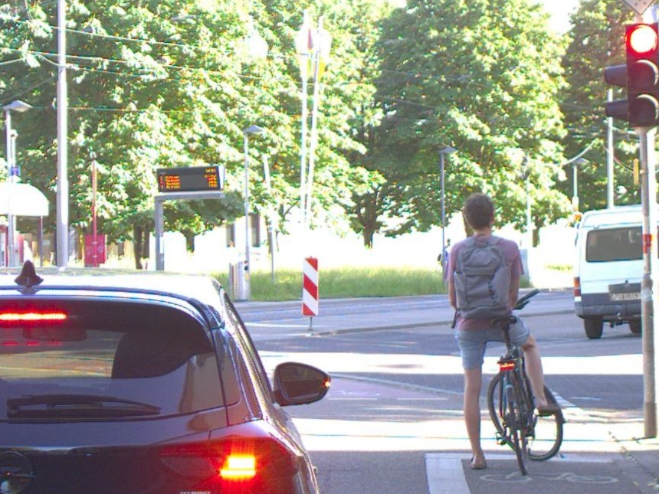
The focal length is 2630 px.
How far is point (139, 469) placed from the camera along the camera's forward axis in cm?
692

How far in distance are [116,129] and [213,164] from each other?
3.02 m

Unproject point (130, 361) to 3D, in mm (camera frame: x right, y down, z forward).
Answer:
(-551, 314, 7256)

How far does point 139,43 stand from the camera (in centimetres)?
7445

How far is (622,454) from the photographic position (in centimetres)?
1988

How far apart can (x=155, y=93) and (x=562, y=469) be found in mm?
58566

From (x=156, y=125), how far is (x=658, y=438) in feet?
181

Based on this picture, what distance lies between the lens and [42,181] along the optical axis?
6291 centimetres

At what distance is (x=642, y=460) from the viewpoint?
19.1m

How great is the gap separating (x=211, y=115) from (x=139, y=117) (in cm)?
415

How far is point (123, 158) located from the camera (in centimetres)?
7602

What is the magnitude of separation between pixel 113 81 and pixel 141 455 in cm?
7054

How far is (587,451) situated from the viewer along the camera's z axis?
65.4 ft

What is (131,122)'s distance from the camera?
7802cm

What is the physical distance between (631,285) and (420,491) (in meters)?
28.8

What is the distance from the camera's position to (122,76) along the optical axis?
76908 millimetres

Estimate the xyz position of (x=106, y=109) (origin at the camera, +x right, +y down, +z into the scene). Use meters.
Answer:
(-6.43, -3.96, 75.69)

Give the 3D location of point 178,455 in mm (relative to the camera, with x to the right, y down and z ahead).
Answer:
(-405, 556, 7024)
